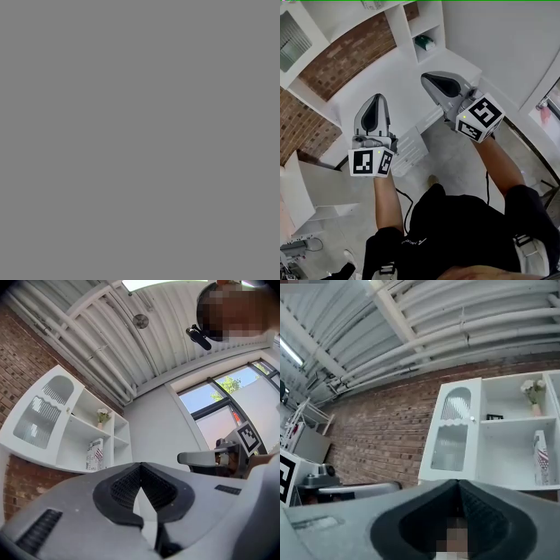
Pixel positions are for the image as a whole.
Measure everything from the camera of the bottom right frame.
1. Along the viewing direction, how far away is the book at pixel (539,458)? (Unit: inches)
17.6
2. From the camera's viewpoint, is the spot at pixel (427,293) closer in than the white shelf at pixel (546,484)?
no
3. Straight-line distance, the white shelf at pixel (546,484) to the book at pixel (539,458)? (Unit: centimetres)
11.9
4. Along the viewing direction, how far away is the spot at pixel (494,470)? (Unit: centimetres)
71.2
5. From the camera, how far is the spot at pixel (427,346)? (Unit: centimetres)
164.4
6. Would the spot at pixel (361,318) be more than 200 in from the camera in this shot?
no
